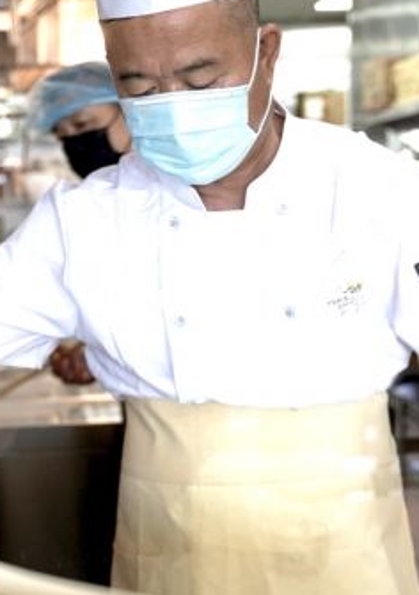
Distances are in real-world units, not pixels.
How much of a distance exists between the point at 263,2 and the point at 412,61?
1.10 metres

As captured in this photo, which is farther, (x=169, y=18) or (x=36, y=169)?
(x=36, y=169)

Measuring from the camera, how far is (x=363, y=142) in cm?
137

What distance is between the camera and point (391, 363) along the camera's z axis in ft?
4.43

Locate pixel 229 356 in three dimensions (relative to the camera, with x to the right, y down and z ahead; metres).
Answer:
(0.02, 0.07, 1.30)

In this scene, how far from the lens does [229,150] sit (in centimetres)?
122

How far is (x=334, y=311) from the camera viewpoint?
1304mm

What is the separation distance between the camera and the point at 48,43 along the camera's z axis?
13.8 ft

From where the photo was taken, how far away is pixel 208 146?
3.95 ft

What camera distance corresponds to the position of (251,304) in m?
1.31

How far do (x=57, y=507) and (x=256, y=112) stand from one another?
4.48ft

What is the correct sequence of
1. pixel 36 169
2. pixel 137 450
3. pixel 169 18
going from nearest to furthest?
pixel 169 18, pixel 137 450, pixel 36 169

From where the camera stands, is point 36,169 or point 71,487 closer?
point 71,487

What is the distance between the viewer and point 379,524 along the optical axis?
4.52ft

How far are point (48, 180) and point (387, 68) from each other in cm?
196

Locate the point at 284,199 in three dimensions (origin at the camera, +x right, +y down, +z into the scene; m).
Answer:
(0.09, -0.12, 1.32)

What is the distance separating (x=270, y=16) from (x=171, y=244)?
69 cm

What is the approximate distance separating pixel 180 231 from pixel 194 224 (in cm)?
2

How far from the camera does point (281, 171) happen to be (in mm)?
1326

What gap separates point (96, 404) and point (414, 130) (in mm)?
1078

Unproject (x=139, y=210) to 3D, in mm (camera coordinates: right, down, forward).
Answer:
(-90, -112, 1346)

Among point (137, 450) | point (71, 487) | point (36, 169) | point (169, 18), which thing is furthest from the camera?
point (36, 169)

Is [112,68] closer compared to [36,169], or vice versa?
[112,68]
